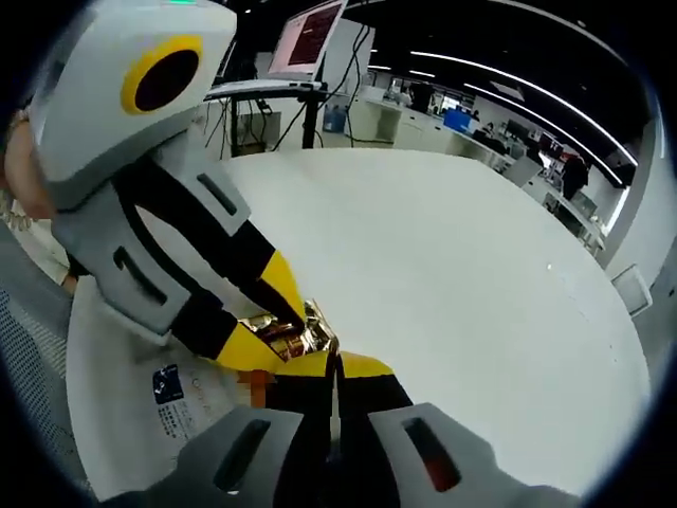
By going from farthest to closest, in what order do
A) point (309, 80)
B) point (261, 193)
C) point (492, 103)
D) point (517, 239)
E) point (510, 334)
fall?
point (492, 103) > point (309, 80) > point (517, 239) > point (261, 193) > point (510, 334)

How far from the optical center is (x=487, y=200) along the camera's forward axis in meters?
0.39

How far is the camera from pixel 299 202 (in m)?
0.25

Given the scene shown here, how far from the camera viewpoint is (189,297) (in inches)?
2.97

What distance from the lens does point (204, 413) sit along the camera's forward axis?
8.4 cm

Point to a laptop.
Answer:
[307,37]

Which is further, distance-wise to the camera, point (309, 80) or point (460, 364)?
point (309, 80)

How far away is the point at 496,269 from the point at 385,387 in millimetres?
229

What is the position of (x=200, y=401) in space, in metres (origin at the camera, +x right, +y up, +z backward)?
(-0.075, -0.082, -0.088)

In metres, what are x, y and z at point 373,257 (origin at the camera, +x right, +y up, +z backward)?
(0.035, -0.003, -0.199)

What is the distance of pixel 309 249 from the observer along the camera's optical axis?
19.4 centimetres

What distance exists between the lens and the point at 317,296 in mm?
159

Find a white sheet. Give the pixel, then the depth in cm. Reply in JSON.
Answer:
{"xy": [175, 397], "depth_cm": 8.4}

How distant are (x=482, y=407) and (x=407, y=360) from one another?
72 millimetres

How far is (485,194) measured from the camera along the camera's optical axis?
0.42m

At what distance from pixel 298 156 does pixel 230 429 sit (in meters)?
0.40

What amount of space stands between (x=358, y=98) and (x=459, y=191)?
3368 mm

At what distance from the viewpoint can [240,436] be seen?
4.3 cm

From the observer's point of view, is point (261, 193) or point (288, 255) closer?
point (288, 255)
